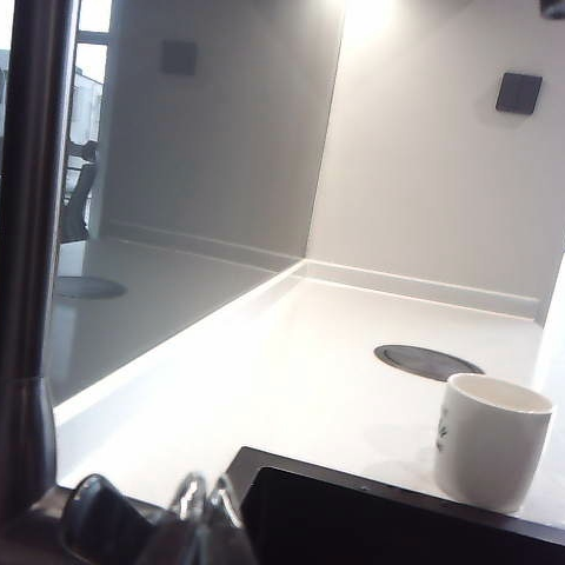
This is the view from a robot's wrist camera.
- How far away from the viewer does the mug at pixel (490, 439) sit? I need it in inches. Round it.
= 17
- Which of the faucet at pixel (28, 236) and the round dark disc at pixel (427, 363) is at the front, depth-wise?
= faucet
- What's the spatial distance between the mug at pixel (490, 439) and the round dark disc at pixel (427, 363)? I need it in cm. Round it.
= 41
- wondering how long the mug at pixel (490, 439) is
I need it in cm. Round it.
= 12
